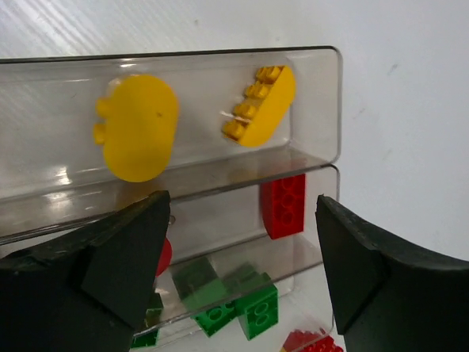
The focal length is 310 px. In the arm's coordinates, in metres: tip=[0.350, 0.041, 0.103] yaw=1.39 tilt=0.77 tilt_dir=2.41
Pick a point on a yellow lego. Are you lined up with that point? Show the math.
Yellow lego: pixel (266, 103)
Where the gripper would land, going straight down: (187, 159)
Gap right in the picture ≈ 0.048 m
Gap up in the picture ≈ 0.042 m
Picture right, in the arm's axes = (cos(yaw), sin(yaw)) = (cos(1.39), sin(1.39)) = (0.180, 0.984)
Picture up, in the arm's axes = (-sin(yaw), cos(yaw)) = (-0.984, 0.180)
Move = gap right × picture right + gap up × picture up = 0.048 × (0.180, 0.984) + 0.042 × (-0.984, 0.180) = (-0.033, 0.055) m
New position = tip + move = (0.350, 0.041) + (-0.033, 0.055) = (0.317, 0.096) m
Distance to move = √((-0.033)² + 0.055²) = 0.064 m
Lined up (within 0.02 m)? 0.064 ≥ 0.02, so no
